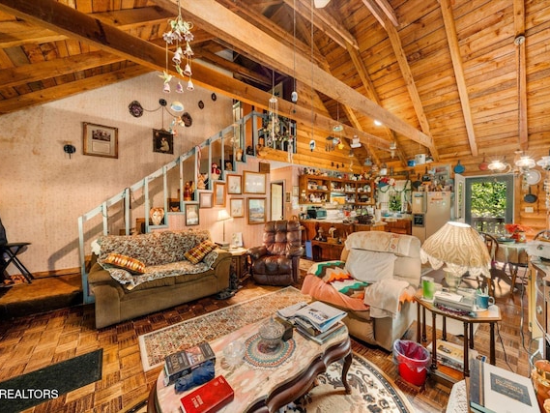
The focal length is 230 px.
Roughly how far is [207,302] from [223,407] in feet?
7.91

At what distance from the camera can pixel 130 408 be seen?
62.4 inches

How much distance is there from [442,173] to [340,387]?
6.65 metres

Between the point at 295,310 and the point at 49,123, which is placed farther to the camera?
the point at 49,123

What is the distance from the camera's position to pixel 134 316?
2785 mm

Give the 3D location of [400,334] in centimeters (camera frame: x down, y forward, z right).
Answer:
(126, 221, 125)

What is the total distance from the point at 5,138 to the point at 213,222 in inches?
129

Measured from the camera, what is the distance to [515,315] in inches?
108

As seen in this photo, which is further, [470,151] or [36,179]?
[470,151]

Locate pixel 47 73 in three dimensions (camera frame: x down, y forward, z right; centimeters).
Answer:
(-166, 290, -282)

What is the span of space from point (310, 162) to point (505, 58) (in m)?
4.09

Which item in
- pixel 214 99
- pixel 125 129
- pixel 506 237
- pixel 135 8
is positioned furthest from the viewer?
pixel 214 99

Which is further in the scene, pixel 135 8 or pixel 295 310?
pixel 135 8

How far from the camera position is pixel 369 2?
3.36m

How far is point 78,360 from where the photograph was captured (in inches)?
82.5

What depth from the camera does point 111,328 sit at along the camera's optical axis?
2.63 meters

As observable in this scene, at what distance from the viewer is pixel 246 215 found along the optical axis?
199 inches

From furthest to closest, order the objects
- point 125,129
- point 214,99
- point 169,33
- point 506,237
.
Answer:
point 214,99
point 125,129
point 506,237
point 169,33

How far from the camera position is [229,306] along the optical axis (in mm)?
3134

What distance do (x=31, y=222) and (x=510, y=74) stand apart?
8.57m

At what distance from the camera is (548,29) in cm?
336

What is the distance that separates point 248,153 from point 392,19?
3447 millimetres

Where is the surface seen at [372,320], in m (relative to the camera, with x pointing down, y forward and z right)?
(1.11, 2.18, 0.95)
